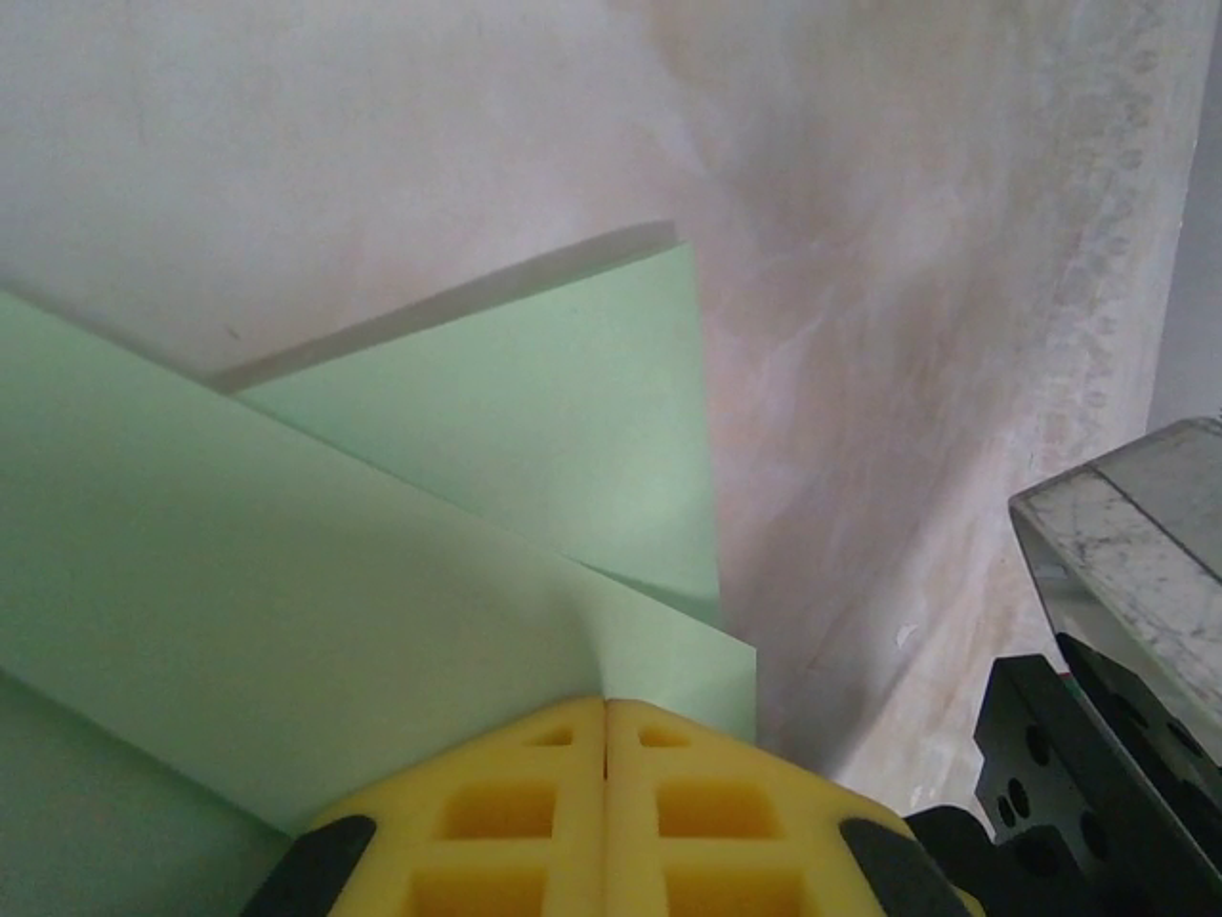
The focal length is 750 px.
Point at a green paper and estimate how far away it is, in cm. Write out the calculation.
Pixel: (260, 610)
Endpoints: (238, 803), (392, 479)
Apparent size = sqrt((392 - 238)**2 + (803 - 479)**2) = 359 px
Actual size ~ 3.0 cm
Distance from the camera = focal length * actual size / apparent size = 750 * 3.0 / 359 = 6.3 cm
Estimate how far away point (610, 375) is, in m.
0.089
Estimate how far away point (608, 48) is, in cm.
7.9
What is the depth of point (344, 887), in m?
0.055
